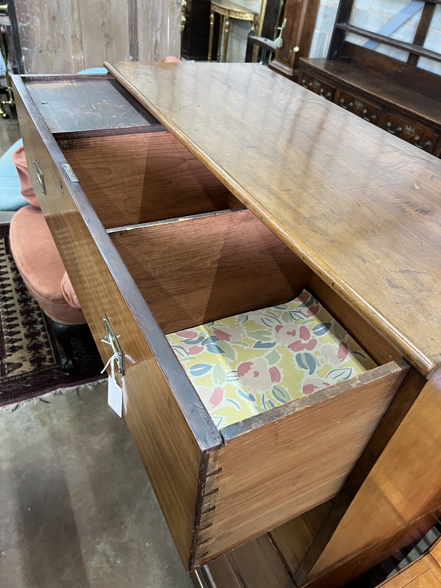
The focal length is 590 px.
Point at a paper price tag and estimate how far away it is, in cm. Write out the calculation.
Pixel: (114, 396)
Opposite edges: (109, 376), (119, 416)
Apparent size = √((119 − 109)² + (416 − 376)²) = 41 px
True size ≈ 7.0 cm
Depth = focal length × true size / apparent size = 590 × 7.0 / 41 = 100.7 cm
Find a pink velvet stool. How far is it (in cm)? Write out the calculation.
Pixel: (44, 267)
Opposite edges: (15, 150), (73, 371)
Apparent size = √((73 − 15)² + (371 − 150)²) = 228 px
True size ≈ 65.7 cm
Depth = focal length × true size / apparent size = 590 × 65.7 / 228 = 170.0 cm
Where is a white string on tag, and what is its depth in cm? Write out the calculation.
Pixel: (111, 365)
Opposite edges: (111, 380), (115, 351)
Apparent size = √((115 − 111)² + (380 − 351)²) = 29 px
True size ≈ 4.6 cm
Depth = focal length × true size / apparent size = 590 × 4.6 / 29 = 93.6 cm
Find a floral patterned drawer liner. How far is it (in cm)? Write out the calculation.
Pixel: (267, 358)
Opposite edges: (186, 373), (355, 343)
Apparent size = √((355 − 186)² + (373 − 343)²) = 172 px
True size ≈ 35.2 cm
Depth = focal length × true size / apparent size = 590 × 35.2 / 172 = 120.7 cm
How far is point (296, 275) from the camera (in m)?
1.326
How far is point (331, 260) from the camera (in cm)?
81.6
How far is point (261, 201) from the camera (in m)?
0.910
